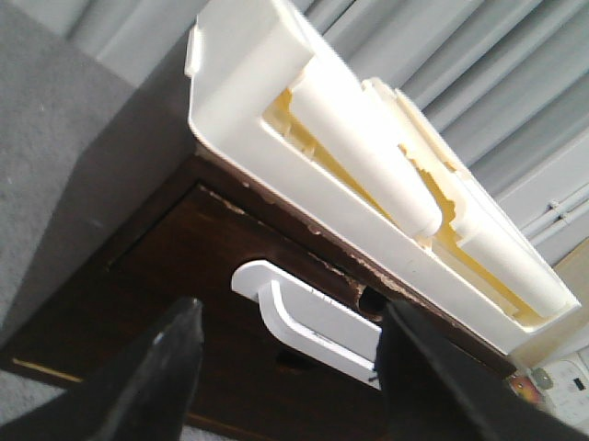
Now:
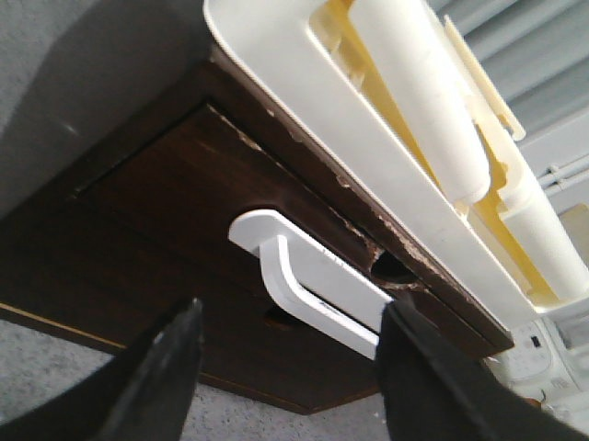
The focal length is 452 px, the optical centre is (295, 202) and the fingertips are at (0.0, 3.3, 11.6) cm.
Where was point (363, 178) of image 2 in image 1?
[331, 225]
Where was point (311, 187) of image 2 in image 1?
[290, 238]
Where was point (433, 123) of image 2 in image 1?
[374, 176]
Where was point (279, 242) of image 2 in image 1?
[272, 285]
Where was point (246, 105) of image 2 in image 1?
[226, 181]
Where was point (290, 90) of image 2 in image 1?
[258, 166]
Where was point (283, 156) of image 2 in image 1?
[262, 216]
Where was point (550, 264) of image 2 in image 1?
[518, 282]
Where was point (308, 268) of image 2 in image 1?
[301, 307]
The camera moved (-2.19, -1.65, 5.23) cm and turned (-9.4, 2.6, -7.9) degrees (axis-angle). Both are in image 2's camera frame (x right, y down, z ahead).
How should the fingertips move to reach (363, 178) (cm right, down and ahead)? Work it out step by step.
Match in image 1: (331, 225)
Lens distortion: small
With the camera's turn undone = (331, 225) rotated by (9.4, -2.6, 7.9) degrees = (312, 154)
Parallax in x = 312 - 363 = -51 px
Pixels from centre = 312 - 295 = 17 px
Depth = (focal length * move right - pixels from centre * move ahead) / parallax = (452 * (-2.19) - 17 * 5.23) / (-51) = (-989.88 - 88.91) / (-51) = -1078.79 / (-51) = 21.2 cm
Right of the camera = (x - centre x) * depth / focal length = (363 - 295) * 21.2 / 452 = 3.2 cm
Down from the camera = (y - centre y) * depth / focal length = (178 - 202) * 21.2 / 452 = -1.1 cm
From the fingertips = (right, down, depth) - fingertips = (3.2, -1.1, 21.2) - (0.0, 3.3, 11.6) = (3.2, -4.4, 9.6) cm
Between the fingers? no
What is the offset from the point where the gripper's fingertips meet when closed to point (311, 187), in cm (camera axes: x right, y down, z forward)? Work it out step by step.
Match in image 1: (290, 238)
Lens distortion: small
With the camera's turn undone = (290, 238) rotated by (9.4, -2.6, 7.9) degrees = (270, 161)
Parallax in x = 270 - 311 = -41 px
Pixels from centre = 270 - 295 = -25 px
Depth = (focal length * move right - pixels from centre * move ahead) / parallax = (452 * (-2.19) - (-25) * 5.23) / (-41) = (-989.88 - (-130.75)) / (-41) = -859.13 / (-41) = 21.0 cm
Right of the camera = (x - centre x) * depth / focal length = (311 - 295) * 21.0 / 452 = 0.7 cm
Down from the camera = (y - centre y) * depth / focal length = (187 - 202) * 21.0 / 452 = -0.7 cm
From the fingertips = (right, down, depth) - fingertips = (0.7, -0.7, 21.0) - (0.0, 3.3, 11.6) = (0.7, -4.0, 9.4) cm
Between the fingers? no
